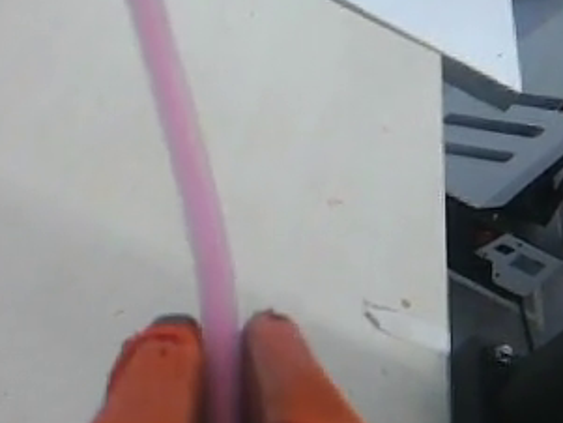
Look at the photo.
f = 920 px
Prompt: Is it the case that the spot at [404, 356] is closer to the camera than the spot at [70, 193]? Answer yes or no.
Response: No

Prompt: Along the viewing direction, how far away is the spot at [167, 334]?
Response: 10.8 cm from the camera.

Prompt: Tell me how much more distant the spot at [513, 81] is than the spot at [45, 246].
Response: It's 36.2 cm deeper.

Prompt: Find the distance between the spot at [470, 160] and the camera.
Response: Roughly 142.5 cm from the viewpoint.

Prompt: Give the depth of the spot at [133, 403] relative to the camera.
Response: About 9.1 cm.

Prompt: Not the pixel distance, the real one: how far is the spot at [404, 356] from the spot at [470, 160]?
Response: It's about 93.8 cm.

